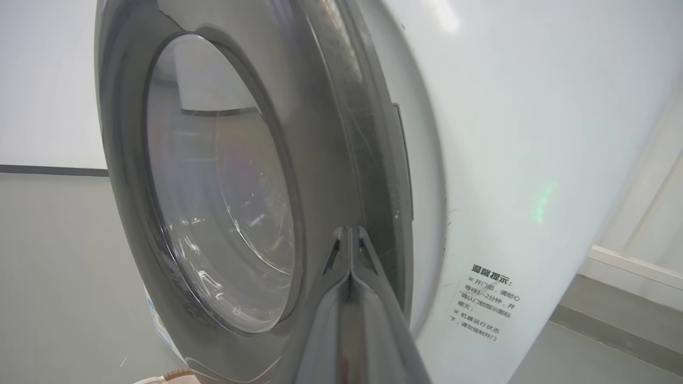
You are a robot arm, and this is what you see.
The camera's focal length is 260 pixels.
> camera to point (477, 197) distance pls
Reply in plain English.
The depth is 7 inches.
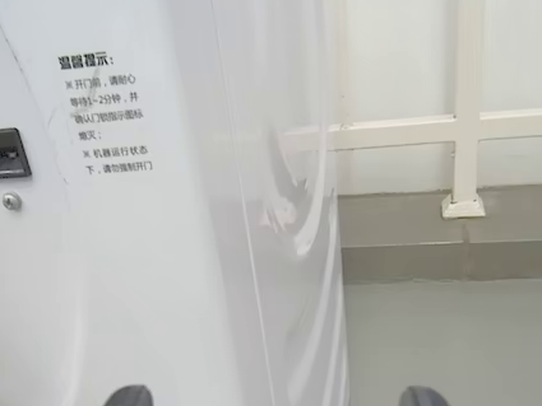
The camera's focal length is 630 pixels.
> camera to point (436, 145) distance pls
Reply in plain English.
The depth is 50 inches.
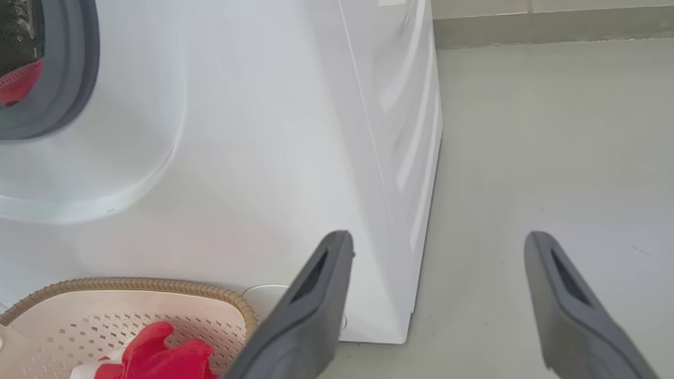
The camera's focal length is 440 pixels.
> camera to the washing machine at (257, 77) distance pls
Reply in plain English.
The depth is 11 inches.
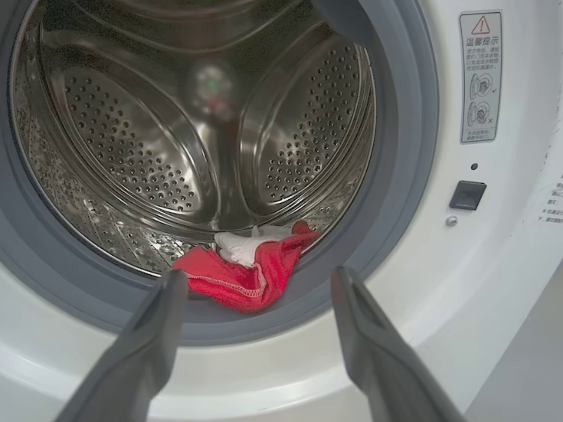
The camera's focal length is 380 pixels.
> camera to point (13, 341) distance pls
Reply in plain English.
The depth is 12 inches.
